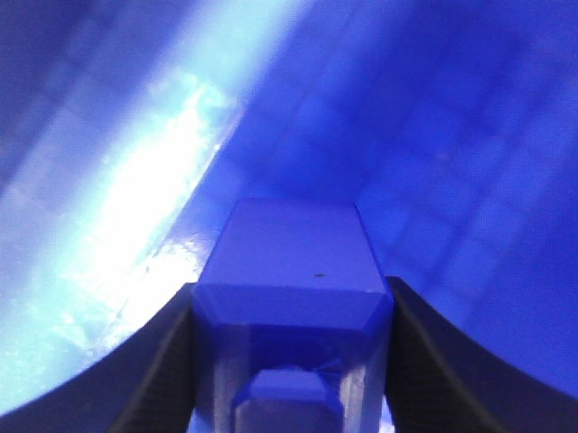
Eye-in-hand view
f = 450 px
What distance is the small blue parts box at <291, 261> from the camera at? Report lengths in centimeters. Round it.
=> 11 cm
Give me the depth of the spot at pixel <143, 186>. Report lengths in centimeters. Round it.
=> 28 cm
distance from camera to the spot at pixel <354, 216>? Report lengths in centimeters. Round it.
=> 15 cm
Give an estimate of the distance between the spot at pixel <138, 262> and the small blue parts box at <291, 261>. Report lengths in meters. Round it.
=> 0.19 m
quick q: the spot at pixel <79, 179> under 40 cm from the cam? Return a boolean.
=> True
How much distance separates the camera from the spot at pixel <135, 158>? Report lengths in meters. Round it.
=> 0.28 m
